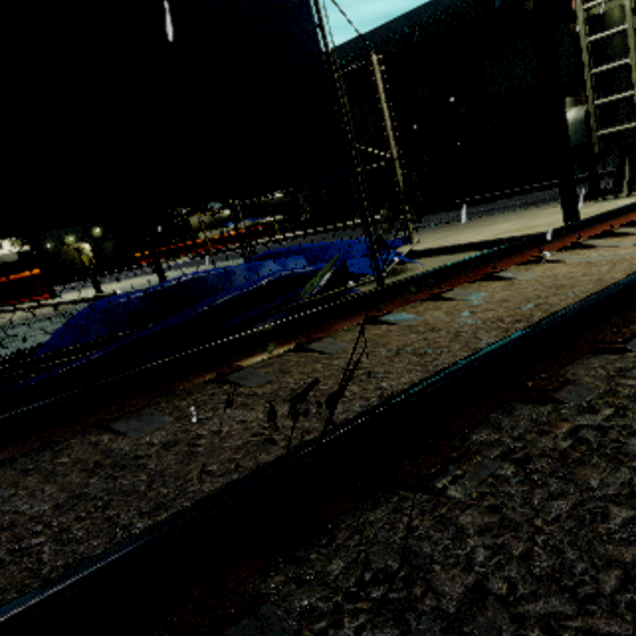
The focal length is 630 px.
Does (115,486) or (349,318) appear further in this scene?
(349,318)

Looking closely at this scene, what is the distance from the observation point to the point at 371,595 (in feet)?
4.13

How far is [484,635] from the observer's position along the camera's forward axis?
109 cm

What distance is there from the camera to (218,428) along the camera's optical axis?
286 centimetres

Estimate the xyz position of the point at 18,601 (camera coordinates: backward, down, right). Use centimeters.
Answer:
(-123, 53, -54)

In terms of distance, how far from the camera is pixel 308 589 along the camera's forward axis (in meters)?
1.35

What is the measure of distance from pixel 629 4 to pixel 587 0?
1.43 m

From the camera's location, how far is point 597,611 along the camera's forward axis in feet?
3.56

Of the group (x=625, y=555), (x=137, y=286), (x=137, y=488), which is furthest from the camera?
(x=137, y=286)

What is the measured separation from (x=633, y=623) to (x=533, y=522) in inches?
14.5

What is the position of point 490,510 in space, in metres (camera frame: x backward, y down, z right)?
(-1.47, 0.48, 0.42)

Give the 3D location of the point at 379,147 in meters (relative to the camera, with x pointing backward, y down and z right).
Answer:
(-44.08, -11.10, 4.42)

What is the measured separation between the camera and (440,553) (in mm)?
1343

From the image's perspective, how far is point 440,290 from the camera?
191 inches

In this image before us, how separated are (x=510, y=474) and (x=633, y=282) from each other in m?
1.59

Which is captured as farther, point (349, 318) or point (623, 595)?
point (349, 318)

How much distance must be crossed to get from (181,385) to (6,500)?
3.85ft

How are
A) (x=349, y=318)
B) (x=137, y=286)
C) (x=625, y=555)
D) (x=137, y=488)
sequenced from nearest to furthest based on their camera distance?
(x=625, y=555) → (x=137, y=488) → (x=349, y=318) → (x=137, y=286)

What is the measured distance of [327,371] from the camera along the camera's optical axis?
3412 mm

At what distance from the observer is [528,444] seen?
1.75m

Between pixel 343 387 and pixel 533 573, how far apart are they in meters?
0.56

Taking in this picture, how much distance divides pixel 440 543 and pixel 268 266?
7.12m
